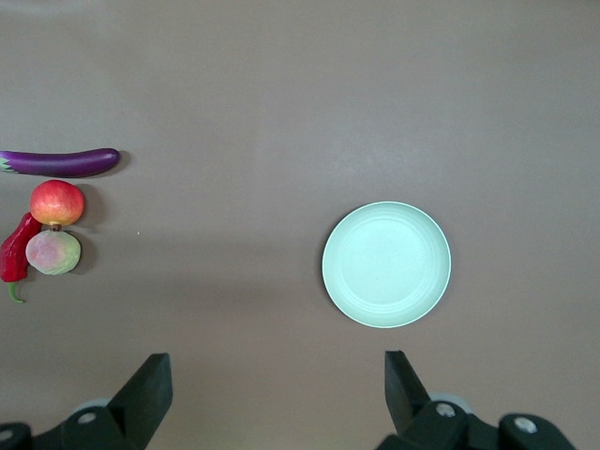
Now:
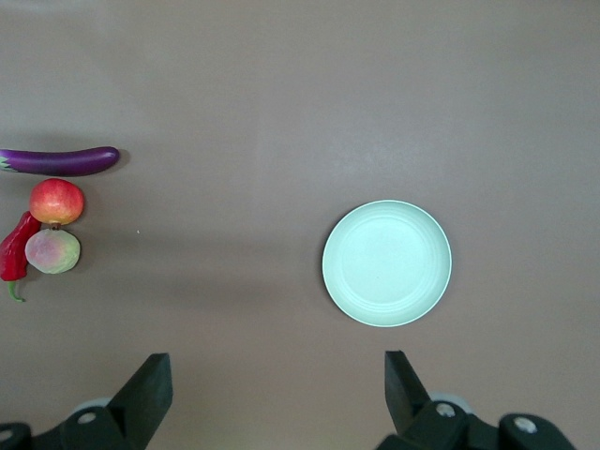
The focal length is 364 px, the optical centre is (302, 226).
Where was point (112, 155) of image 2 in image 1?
[113, 156]
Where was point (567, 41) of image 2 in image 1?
[565, 44]
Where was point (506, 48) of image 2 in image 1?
[505, 50]
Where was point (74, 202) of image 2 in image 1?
[74, 203]
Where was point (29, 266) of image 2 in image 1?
[30, 267]
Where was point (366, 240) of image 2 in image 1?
[365, 241]
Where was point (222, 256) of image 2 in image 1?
[222, 257]
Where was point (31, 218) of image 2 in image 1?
[32, 220]
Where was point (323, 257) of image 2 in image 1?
[323, 258]
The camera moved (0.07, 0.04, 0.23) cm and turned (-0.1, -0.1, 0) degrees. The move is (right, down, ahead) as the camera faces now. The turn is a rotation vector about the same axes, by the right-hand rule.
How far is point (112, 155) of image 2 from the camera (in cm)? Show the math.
Match in image 1: (113, 156)
Lens distortion: small
Without the rotation = (113, 156) rotated by (0.1, 0.1, 0) degrees = (114, 155)
Parallax in x = 114 - 112 = 2 px, too small to triangulate
Depth ~ 62.0 cm
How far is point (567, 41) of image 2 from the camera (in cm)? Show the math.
Match in image 1: (565, 44)
Lens distortion: small
Without the rotation = (565, 44) rotated by (0.1, 0.1, 0) degrees = (566, 43)
Parallax in y = 43 - 41 = 2 px, too small to triangulate
Depth ~ 61.0 cm
